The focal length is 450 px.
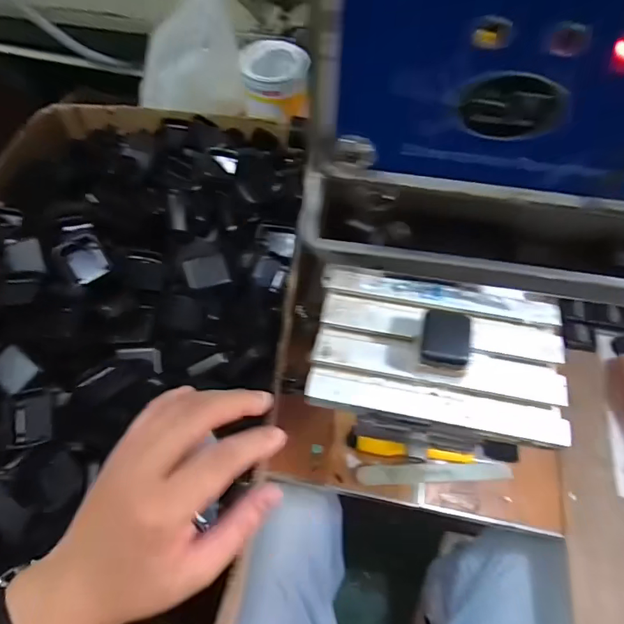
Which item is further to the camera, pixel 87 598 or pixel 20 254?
pixel 20 254

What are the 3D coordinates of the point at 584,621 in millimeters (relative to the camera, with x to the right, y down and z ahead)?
(276, 314, 457)

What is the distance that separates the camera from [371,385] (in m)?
0.352

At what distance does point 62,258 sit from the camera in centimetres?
43.6

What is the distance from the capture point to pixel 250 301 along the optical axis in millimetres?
462

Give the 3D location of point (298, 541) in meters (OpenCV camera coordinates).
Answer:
(-0.015, 0.262, 0.515)

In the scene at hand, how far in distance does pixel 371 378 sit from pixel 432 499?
0.771 ft

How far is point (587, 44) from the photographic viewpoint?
8.2cm

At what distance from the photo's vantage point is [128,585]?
0.259 m

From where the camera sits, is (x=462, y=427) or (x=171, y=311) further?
(x=171, y=311)

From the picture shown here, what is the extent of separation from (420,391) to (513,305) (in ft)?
0.363

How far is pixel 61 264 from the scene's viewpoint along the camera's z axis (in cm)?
43.7

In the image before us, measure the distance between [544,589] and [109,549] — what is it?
0.518 metres

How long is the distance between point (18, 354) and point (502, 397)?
0.414 meters

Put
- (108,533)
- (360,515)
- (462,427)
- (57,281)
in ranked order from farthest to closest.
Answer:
(360,515) → (57,281) → (462,427) → (108,533)

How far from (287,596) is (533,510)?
29.0 cm

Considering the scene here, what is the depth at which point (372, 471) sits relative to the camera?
52.9 cm

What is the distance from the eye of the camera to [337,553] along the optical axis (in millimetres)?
581

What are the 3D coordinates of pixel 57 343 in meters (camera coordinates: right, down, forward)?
(-0.233, 0.029, 0.411)

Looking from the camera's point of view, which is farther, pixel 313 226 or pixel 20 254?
pixel 20 254

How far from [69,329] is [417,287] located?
1.050ft

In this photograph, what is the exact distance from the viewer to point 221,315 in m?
0.467

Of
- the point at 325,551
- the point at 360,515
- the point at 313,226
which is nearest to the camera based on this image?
the point at 313,226
